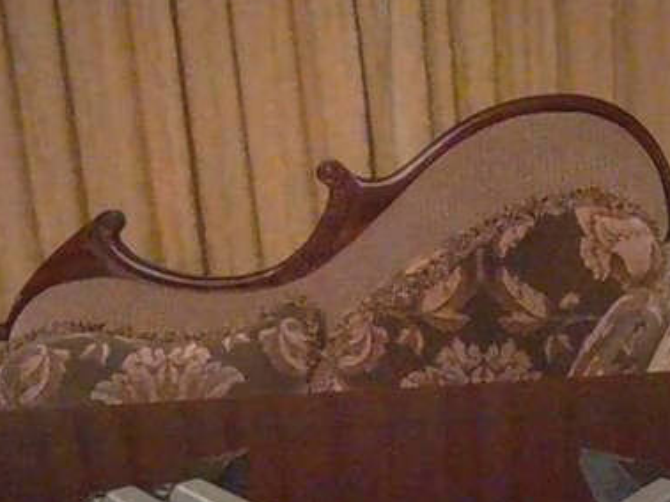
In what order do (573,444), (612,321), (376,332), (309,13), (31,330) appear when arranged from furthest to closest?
(309,13)
(31,330)
(376,332)
(612,321)
(573,444)

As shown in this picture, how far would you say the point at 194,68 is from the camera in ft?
7.202

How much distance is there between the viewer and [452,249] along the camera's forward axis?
4.659 ft

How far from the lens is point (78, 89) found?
223.8cm

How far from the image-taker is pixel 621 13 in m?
2.060

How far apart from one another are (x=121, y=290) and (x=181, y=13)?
925mm

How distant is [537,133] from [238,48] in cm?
101.7

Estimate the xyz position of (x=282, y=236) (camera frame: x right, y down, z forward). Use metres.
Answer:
(-0.165, -0.043, 2.265)

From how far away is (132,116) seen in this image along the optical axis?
87.92 inches

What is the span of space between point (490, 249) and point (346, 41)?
3.273ft

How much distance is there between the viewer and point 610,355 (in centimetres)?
102.2

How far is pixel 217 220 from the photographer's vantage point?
2.263 meters

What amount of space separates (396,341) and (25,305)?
0.961m

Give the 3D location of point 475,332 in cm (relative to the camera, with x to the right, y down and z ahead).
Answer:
(28.2, 16.4, 136.4)

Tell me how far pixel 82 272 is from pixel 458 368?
0.972 meters

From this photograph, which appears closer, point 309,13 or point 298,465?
point 298,465

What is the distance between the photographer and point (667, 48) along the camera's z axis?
205.2cm

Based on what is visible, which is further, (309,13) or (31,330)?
(309,13)

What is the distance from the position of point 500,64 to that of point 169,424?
186.1 centimetres

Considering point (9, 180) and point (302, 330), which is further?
point (9, 180)

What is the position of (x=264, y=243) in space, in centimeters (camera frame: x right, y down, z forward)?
(-22.3, -2.0, 227.4)

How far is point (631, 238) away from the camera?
4.403ft

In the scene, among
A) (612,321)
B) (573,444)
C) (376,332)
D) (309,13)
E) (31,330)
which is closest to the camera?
(573,444)
